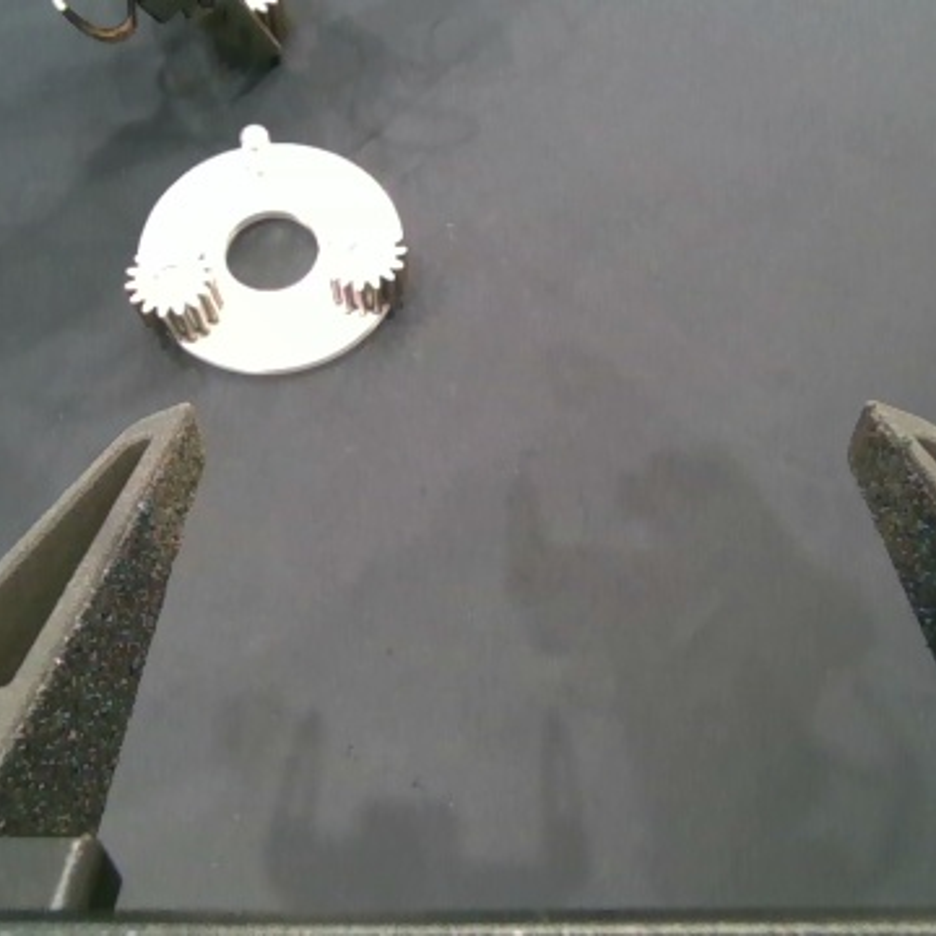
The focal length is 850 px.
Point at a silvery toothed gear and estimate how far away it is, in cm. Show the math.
Position in the image: (256, 328)
Endpoints: (153, 213), (394, 304)
Size in the image = √((394 - 153)² + (304 - 213)²) = 258 px
Physical size ≈ 13.9 cm
Distance from the camera = focal length · physical size / size in the image = 850 · 13.9 / 258 = 45.8 cm
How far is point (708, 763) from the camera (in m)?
0.367
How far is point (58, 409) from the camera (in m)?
0.420
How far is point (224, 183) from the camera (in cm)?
45.5
